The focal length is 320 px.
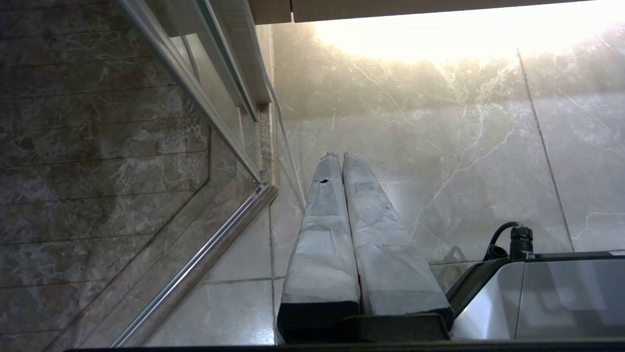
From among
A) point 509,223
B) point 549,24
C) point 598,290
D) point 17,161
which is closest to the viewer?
point 598,290

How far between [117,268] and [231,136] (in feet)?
1.182

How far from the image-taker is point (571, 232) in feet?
1.962

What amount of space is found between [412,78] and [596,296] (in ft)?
1.642

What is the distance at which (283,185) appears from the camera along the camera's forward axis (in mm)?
631

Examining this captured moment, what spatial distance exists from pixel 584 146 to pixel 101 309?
0.974 meters

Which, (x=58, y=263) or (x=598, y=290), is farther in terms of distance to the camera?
(x=58, y=263)

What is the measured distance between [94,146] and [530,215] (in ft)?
2.851

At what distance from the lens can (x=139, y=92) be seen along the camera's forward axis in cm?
66.8

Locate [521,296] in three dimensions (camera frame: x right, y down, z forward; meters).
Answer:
(0.237, 0.128, 0.346)

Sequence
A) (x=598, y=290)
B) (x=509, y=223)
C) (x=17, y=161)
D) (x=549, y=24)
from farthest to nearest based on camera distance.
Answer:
(x=549, y=24), (x=17, y=161), (x=509, y=223), (x=598, y=290)

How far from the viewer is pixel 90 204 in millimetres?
593

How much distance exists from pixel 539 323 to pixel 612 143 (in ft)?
1.760

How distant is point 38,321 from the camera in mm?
548

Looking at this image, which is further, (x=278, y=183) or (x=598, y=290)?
(x=278, y=183)

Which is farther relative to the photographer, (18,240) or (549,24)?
(549,24)

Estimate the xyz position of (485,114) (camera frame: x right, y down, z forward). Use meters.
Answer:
(0.377, -0.142, 0.665)

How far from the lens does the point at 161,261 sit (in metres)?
0.551

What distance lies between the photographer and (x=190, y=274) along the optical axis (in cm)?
54.2

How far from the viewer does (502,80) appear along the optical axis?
685 millimetres

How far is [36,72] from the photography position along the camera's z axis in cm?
68.6

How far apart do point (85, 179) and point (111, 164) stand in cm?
5.4

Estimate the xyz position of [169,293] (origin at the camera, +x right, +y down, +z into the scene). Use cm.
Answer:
(-23.4, 19.0, 53.5)
